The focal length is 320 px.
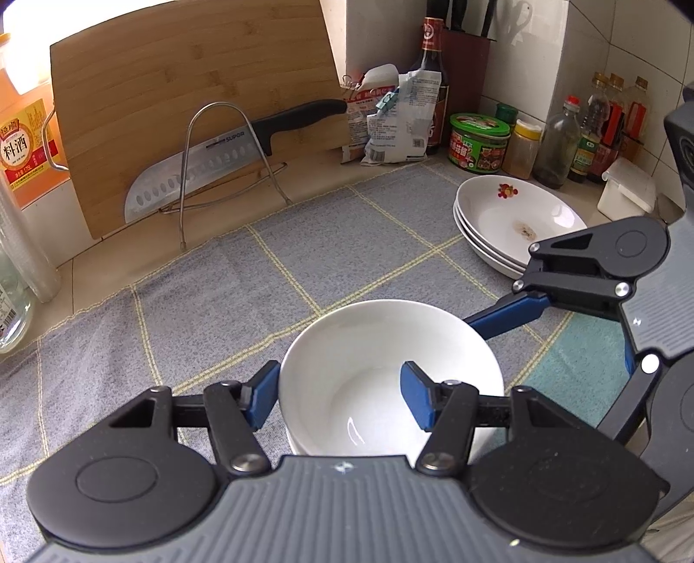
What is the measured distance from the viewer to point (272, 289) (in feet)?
0.990

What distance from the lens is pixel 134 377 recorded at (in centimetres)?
23.2

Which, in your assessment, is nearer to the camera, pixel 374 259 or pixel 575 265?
pixel 575 265

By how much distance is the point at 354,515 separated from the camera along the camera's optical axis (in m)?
0.042

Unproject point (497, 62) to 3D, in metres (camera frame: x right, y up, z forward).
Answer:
(0.283, 0.422, 0.437)

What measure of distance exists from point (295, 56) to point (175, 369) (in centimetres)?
38.0

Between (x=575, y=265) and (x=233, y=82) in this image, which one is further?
(x=233, y=82)

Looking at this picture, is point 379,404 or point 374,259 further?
point 374,259

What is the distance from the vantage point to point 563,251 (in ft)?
0.458

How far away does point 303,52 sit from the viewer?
0.330m

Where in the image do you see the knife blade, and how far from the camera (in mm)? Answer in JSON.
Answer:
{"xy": [191, 169], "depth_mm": 307}

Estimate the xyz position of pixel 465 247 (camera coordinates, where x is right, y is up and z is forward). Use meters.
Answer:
(0.137, 0.049, 0.348)

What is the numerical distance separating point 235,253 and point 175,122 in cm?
16.5

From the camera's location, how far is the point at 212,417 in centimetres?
7.9

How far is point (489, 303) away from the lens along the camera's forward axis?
29.4 cm

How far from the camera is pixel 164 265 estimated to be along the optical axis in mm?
321

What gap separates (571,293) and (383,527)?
134 millimetres
